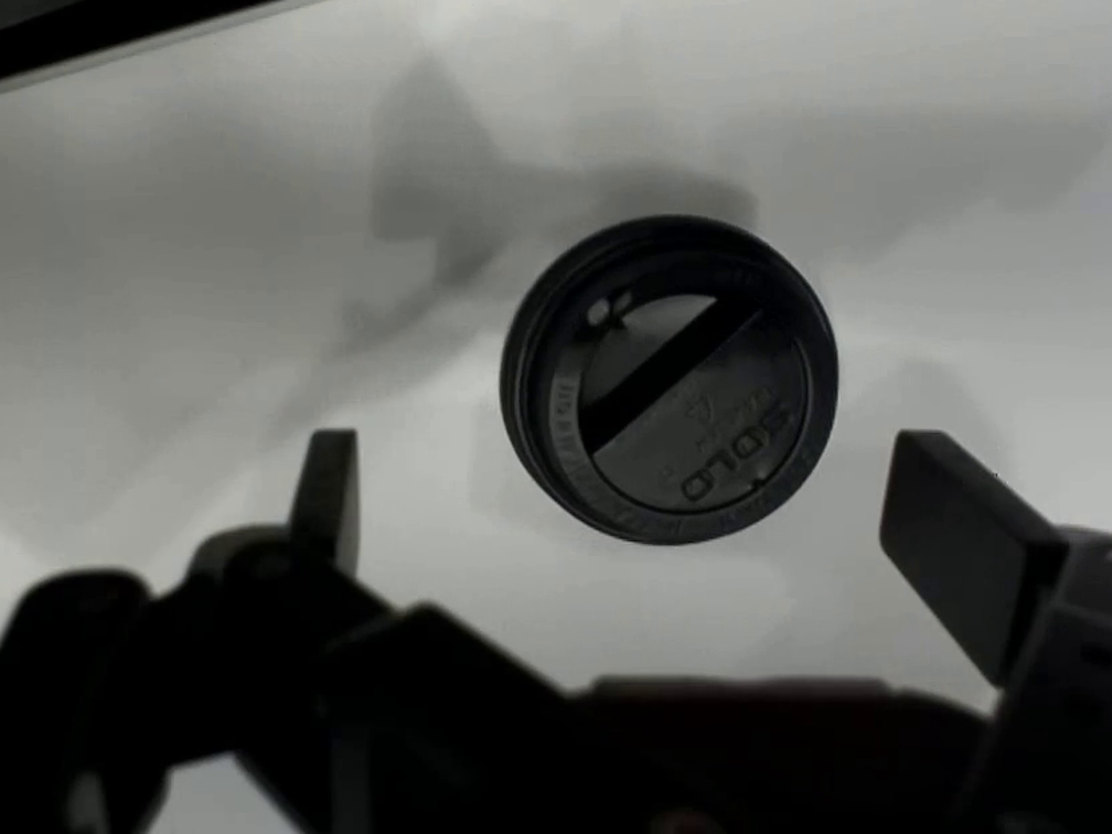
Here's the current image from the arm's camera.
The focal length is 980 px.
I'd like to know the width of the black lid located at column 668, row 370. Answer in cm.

7

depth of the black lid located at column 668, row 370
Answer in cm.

22

